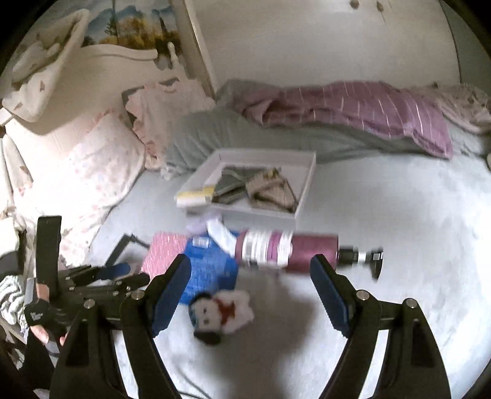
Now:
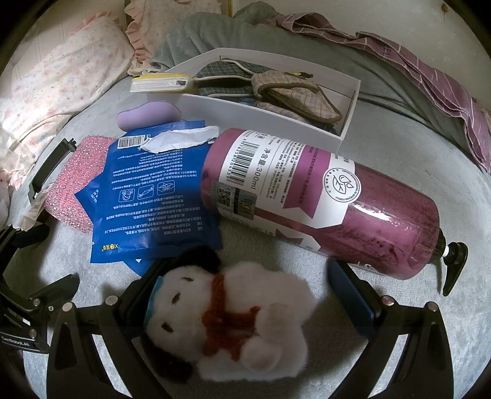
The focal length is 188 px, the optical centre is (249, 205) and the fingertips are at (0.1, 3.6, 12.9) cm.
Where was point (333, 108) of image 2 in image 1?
[292, 195]
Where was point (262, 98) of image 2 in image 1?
[254, 197]
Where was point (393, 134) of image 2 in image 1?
[345, 183]
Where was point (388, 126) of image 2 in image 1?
[342, 176]
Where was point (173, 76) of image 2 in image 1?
[202, 194]
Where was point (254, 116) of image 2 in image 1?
[251, 215]
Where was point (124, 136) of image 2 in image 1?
[195, 238]
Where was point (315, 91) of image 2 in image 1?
[282, 185]
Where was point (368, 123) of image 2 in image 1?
[326, 181]
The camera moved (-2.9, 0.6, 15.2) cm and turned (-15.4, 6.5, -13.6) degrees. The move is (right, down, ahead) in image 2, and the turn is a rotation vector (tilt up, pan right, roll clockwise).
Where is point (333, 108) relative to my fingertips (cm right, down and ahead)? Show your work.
Same point in image 1: (292, 195)
Lens distortion: too large to triangulate
Depth ~ 13.8 cm
Right of the camera ~ 7.4 cm
Down from the camera ~ -8.5 cm
From the fingertips = (right, down, depth) - fingertips = (7.4, -8.5, 13.8) - (0.1, 3.6, 12.9) = (7.3, -12.1, 0.9) cm
Between the fingers? no
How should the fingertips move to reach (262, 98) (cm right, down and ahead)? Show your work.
Same point in image 1: (254, 197)
Lens distortion: too large to triangulate
Depth ~ 15.9 cm
Right of the camera ~ 1.2 cm
Down from the camera ~ -10.3 cm
From the fingertips = (right, down, depth) - fingertips = (1.2, -10.3, 15.9) - (0.1, 3.6, 12.9) = (1.1, -13.9, 3.0) cm
Between the fingers? no
